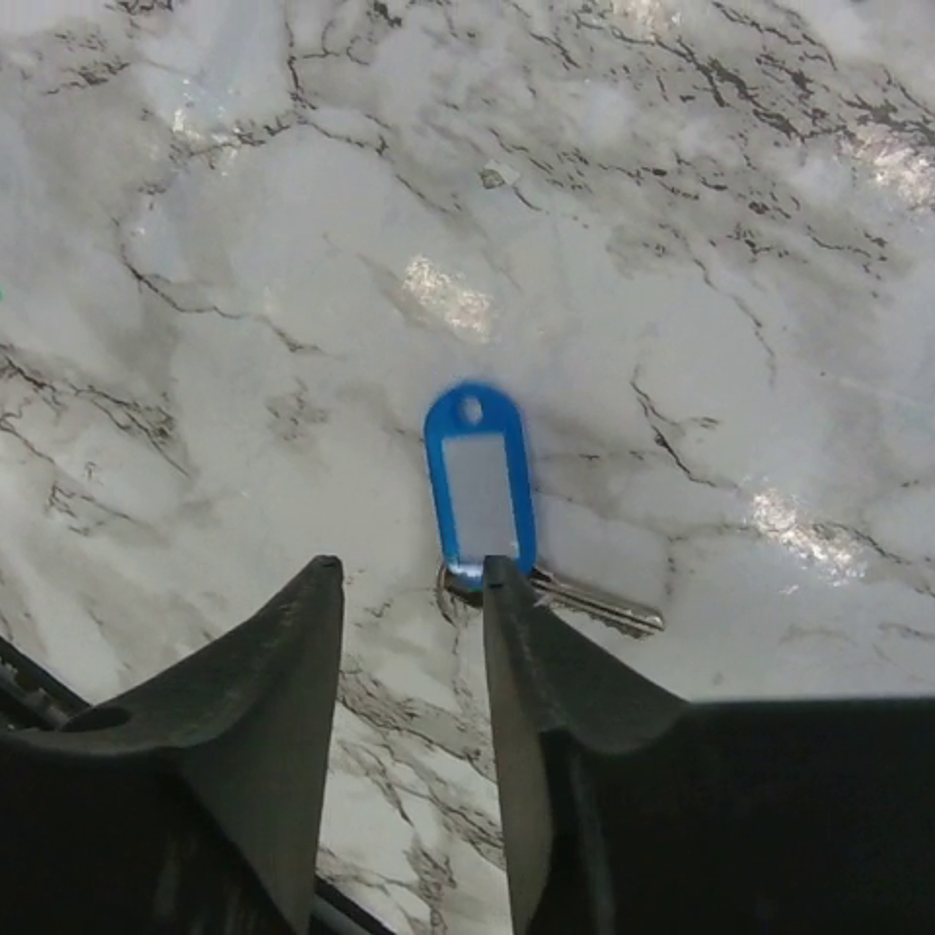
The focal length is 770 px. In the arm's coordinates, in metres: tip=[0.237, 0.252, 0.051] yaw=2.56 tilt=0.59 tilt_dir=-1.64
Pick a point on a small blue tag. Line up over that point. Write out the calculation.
Small blue tag: pixel (472, 427)
Going straight down, the gripper lands at: (462, 503)
Offset right in the picture ≈ 0.002 m
Offset up in the picture ≈ 0.019 m
Picture right, in the arm's axes = (cos(yaw), sin(yaw)) = (cos(2.56), sin(2.56)) = (-0.836, 0.549)
Picture up, in the arm's axes = (-sin(yaw), cos(yaw)) = (-0.549, -0.836)
Move = offset right · picture right + offset up · picture up = 0.002 · (-0.836, 0.549) + 0.019 · (-0.549, -0.836) = (-0.012, -0.015) m
Target = tip + move = (0.237, 0.252) + (-0.012, -0.015) = (0.225, 0.237) m
Distance to move = √((-0.012)² + (-0.015)²) = 0.019 m
Already lined up (within 0.02 m)? 0.019 < 0.02, so yes
